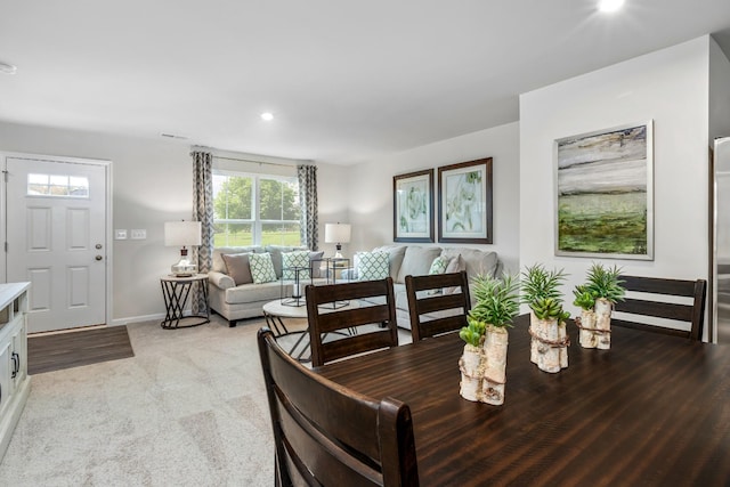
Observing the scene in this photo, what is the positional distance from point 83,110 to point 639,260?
4990 mm

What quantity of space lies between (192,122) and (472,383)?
4210 mm

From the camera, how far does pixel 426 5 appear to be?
2.07 m

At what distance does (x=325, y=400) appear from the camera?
1.84ft

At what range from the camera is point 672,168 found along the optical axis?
2.49 meters

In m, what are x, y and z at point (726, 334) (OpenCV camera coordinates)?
(2.02, 0.51, 2.15)

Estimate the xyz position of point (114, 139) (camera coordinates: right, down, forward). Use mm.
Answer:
(-3164, -1312, 4867)

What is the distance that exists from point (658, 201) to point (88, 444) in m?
3.76

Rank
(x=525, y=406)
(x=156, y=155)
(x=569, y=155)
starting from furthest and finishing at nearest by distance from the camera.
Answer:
(x=156, y=155)
(x=569, y=155)
(x=525, y=406)

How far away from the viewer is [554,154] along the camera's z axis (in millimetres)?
3080

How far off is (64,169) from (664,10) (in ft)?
19.0

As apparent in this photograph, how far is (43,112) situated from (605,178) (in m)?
5.13

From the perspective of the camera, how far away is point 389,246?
230 inches

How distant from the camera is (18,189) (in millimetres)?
4352

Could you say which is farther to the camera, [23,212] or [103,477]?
[23,212]

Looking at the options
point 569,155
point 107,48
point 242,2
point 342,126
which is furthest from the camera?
point 342,126

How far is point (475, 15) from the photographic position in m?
2.15

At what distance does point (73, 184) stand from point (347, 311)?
478 centimetres

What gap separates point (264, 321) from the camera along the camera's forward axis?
16.9ft

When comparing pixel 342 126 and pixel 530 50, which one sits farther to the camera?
pixel 342 126

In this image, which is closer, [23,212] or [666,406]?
[666,406]

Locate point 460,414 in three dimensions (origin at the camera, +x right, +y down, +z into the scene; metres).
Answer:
(0.23, 0.42, 0.94)

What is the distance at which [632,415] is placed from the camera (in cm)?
93
